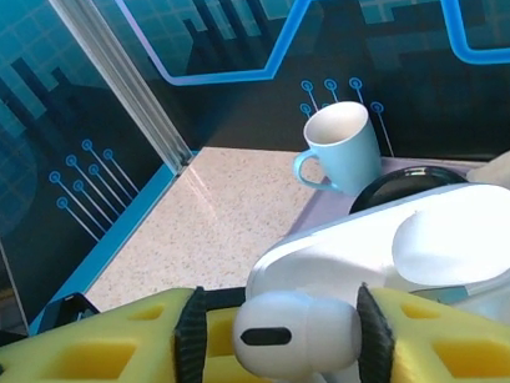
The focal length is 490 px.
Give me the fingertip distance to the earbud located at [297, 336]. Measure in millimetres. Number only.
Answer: 12
